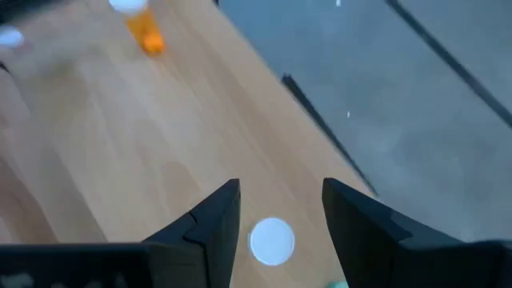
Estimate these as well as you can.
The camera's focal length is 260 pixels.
Width-wise, the white-capped bottle comes in at 1.0 in.
